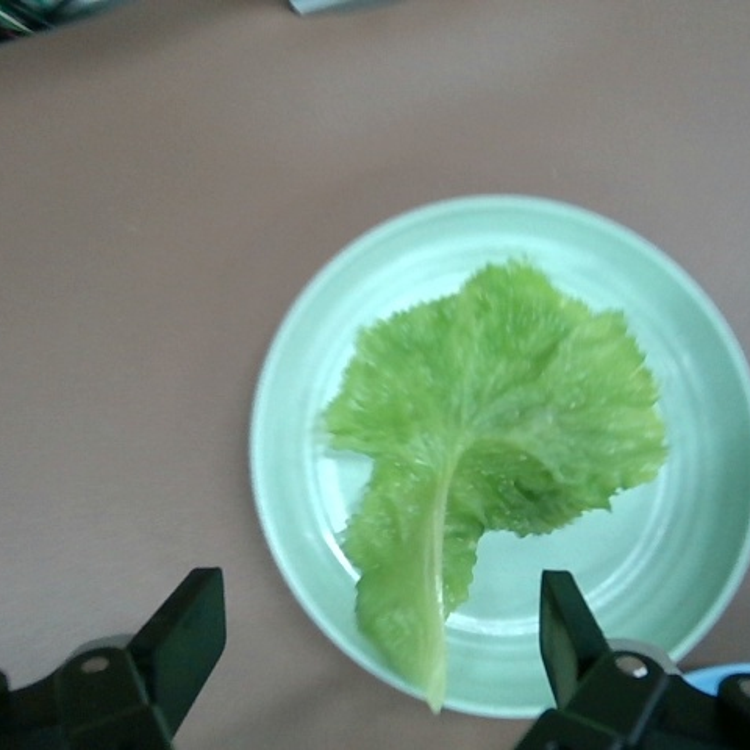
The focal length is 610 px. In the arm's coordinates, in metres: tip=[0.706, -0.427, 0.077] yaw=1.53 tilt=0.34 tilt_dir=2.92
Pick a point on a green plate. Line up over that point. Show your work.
Green plate: pixel (658, 563)
Spot straight below the gripper: (381, 591)
Offset right in the picture ≈ 0.110 m
Offset up in the picture ≈ 0.006 m
Picture right, in the arm's axes = (cos(yaw), sin(yaw)) = (cos(1.53), sin(1.53)) = (0.041, 0.999)
Picture up, in the arm's axes = (-sin(yaw), cos(yaw)) = (-0.999, 0.041)
Move = offset right × picture right + offset up × picture up = 0.110 × (0.041, 0.999) + 0.006 × (-0.999, 0.041) = (-0.001, 0.110) m
New position = tip + move = (0.706, -0.427) + (-0.001, 0.110) = (0.705, -0.317) m
Distance to move = √((-0.001)² + 0.110²) = 0.110 m
Lined up before moving (within 0.02 m)? 0.110 ≥ 0.02, so no
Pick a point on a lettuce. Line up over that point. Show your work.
Lettuce: pixel (499, 402)
Spot straight below the gripper: (381, 591)
Offset right in the picture ≈ 0.045 m
Offset up in the picture ≈ 0.069 m
Picture right, in the arm's axes = (cos(yaw), sin(yaw)) = (cos(1.53), sin(1.53)) = (0.041, 0.999)
Picture up, in the arm's axes = (-sin(yaw), cos(yaw)) = (-0.999, 0.041)
Move = offset right × picture right + offset up × picture up = 0.045 × (0.041, 0.999) + 0.069 × (-0.999, 0.041) = (-0.067, 0.048) m
New position = tip + move = (0.706, -0.427) + (-0.067, 0.048) = (0.639, -0.379) m
Distance to move = √((-0.067)² + 0.048²) = 0.082 m
Lined up before moving (within 0.02 m)? 0.082 ≥ 0.02, so no
